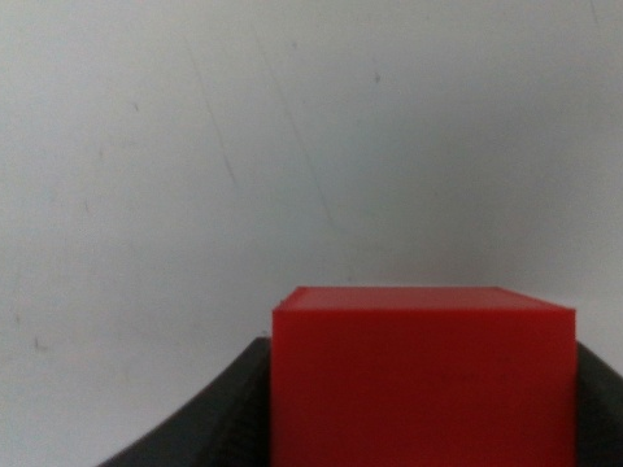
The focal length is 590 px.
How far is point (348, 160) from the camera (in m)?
0.19
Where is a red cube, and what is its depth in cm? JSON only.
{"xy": [423, 371], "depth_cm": 10.0}
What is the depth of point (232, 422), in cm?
8.7
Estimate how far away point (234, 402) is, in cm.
9.0
